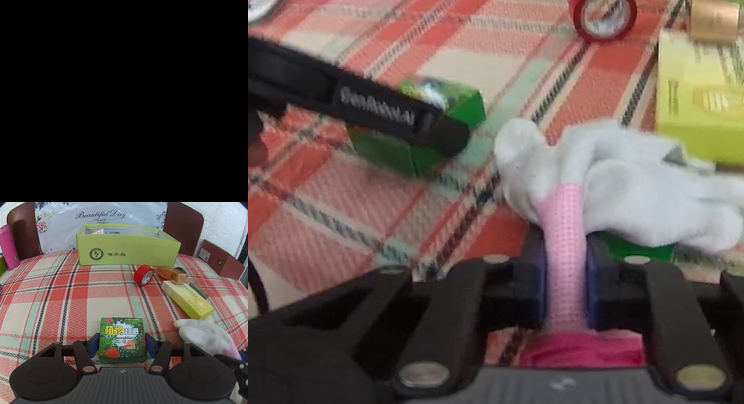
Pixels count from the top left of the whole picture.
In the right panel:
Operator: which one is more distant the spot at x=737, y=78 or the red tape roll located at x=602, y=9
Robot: red tape roll located at x=602, y=9
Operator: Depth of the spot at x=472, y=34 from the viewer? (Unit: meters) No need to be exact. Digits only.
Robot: 0.36
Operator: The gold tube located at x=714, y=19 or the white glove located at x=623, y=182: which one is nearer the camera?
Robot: white glove
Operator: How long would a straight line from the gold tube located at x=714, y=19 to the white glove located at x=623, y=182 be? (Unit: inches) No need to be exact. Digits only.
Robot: 7
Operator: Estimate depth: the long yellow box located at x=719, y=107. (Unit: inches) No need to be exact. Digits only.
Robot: 8
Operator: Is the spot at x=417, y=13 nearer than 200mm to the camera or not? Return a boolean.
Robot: False
